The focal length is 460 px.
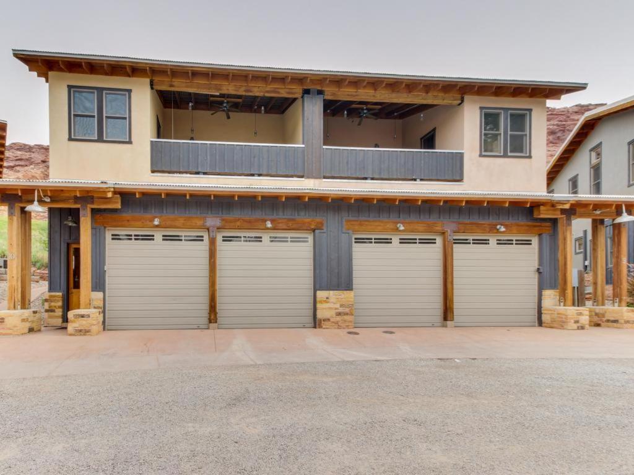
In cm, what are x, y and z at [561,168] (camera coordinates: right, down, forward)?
(1295, -366, 2433)

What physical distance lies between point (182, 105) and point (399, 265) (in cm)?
904

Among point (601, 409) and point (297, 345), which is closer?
point (601, 409)

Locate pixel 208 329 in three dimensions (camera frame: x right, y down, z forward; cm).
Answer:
(-272, 231, 1148)

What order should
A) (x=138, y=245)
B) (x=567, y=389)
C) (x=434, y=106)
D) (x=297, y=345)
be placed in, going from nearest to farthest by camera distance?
1. (x=567, y=389)
2. (x=297, y=345)
3. (x=138, y=245)
4. (x=434, y=106)

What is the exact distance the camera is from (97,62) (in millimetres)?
11945

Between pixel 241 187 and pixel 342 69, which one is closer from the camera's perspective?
pixel 241 187

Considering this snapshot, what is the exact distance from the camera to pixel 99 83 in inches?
489

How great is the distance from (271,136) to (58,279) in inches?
314

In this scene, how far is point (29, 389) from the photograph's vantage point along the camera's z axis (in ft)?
20.5

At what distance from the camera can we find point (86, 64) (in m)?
12.0

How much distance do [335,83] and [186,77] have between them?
13.8 ft

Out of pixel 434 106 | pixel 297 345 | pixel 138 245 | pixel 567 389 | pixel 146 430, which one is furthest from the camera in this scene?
pixel 434 106

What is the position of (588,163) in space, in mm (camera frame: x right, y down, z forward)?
(12459, -3395, 21062)

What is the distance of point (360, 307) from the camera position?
1228 centimetres

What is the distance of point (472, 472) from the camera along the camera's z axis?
383 cm

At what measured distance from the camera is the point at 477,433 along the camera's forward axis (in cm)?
468

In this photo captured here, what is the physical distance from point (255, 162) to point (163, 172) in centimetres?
258

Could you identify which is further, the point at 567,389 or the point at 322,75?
the point at 322,75

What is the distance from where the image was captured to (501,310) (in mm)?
12750

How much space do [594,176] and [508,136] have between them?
31.2 ft

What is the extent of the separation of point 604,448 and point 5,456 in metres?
5.49

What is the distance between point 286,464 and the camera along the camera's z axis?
3.94 m
